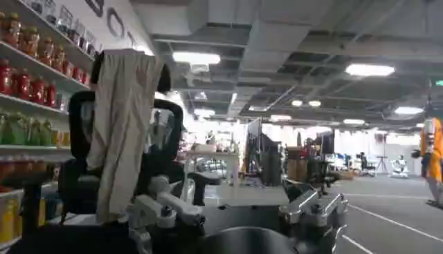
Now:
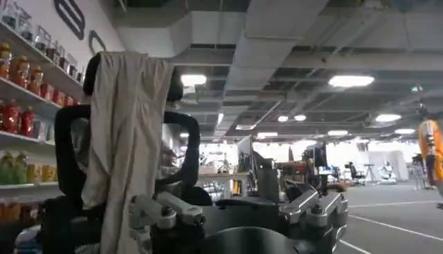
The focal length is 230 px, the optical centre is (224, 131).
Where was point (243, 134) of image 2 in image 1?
[256, 115]
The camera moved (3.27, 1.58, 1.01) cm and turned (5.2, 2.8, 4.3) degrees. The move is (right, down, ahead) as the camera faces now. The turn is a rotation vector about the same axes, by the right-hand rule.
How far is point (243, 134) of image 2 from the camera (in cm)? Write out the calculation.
Match in image 1: (256, 115)
Lens distortion: small
Without the rotation = (256, 115) rotated by (-5.2, -2.8, -4.3) degrees = (244, 134)
Parallax in x = 244 - 243 = 1 px, too small to triangulate
Depth ≈ 273.2 cm
